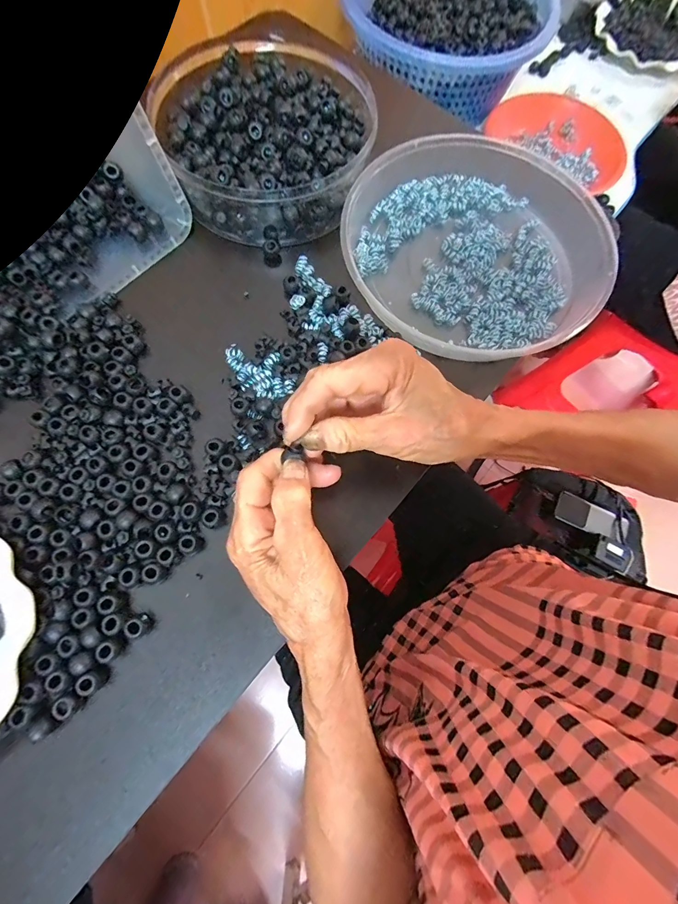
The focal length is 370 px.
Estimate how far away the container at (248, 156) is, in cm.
34.3
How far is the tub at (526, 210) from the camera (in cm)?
33.2
